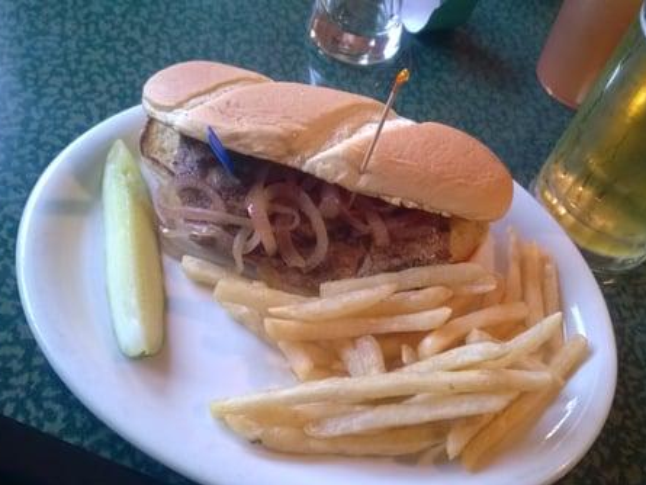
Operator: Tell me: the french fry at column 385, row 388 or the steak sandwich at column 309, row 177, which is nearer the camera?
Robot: The french fry
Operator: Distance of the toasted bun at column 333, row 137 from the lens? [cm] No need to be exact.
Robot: 59 cm
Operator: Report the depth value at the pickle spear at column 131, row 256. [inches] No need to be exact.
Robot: 22 in
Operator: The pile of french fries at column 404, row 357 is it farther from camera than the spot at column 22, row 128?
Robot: Nope
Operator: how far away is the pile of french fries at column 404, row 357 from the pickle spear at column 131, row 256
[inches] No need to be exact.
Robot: 6 in
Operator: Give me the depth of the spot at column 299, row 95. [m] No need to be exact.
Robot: 0.59 m
